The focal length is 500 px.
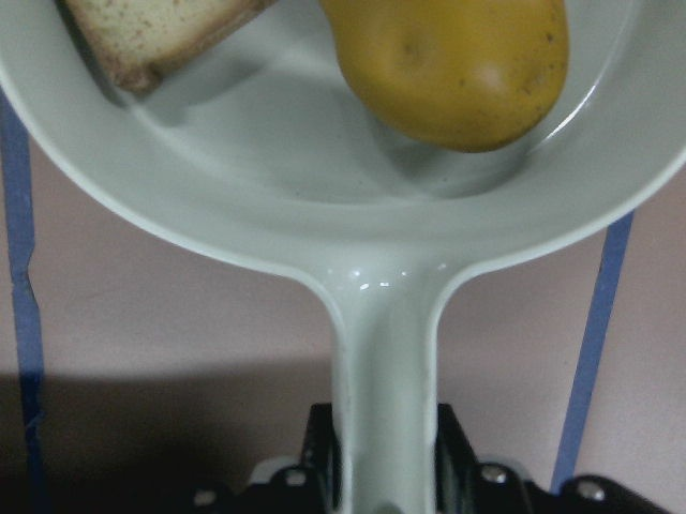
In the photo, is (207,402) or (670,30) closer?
(670,30)

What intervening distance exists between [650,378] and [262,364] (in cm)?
17.7

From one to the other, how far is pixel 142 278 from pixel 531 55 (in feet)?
0.53

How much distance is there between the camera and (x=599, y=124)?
0.570 ft

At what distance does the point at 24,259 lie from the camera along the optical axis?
0.20m

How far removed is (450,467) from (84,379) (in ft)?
0.52

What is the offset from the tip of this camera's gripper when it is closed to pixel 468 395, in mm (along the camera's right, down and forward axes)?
(44, 5, 64)

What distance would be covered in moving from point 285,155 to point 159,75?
4.8 centimetres

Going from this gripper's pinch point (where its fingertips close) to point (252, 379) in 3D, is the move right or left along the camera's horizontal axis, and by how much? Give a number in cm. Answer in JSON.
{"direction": "left", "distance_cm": 5.2}

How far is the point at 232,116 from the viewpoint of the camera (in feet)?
0.58

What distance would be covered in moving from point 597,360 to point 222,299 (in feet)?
0.55

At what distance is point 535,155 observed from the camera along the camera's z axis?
0.19 m

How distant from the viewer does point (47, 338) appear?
0.20m

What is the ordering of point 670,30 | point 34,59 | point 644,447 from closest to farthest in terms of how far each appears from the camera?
point 34,59
point 670,30
point 644,447

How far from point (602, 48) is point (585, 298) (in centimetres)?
10.1

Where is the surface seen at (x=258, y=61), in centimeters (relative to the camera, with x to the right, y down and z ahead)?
(-3.0, -6.8, 17.4)

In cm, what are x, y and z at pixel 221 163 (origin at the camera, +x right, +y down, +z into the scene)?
(-4.4, -3.3, 17.7)

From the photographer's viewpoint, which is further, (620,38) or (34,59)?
(620,38)

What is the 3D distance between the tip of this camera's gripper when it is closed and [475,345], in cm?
7.6

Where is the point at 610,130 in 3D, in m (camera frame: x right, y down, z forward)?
(0.090, -0.043, 0.169)

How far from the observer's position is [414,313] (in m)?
0.14

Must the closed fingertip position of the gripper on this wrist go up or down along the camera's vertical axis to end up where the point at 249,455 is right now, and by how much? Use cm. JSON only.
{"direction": "down", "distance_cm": 3.1}

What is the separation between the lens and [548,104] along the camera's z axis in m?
0.14

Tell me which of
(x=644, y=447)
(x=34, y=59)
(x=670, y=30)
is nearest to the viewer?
(x=34, y=59)

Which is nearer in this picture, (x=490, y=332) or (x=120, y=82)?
(x=120, y=82)

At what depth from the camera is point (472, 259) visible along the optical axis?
146mm

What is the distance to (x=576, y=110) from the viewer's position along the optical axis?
183 millimetres
